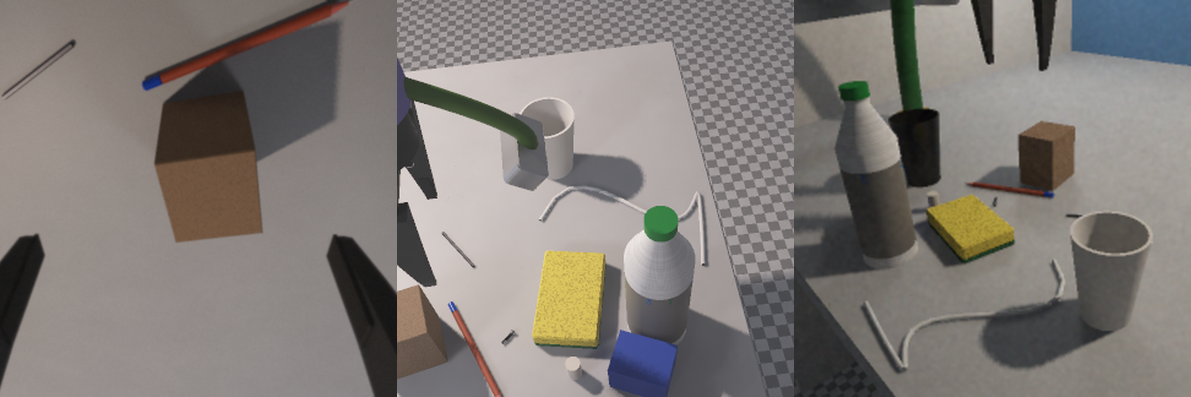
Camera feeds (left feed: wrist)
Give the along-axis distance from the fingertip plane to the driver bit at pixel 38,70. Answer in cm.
Approx. 19.2 centimeters
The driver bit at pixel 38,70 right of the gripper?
No
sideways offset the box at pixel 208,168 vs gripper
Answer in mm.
15 millimeters to the right
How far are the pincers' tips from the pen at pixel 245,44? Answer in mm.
Approx. 189 millimeters
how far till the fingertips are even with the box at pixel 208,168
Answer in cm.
Approx. 11.1 centimeters
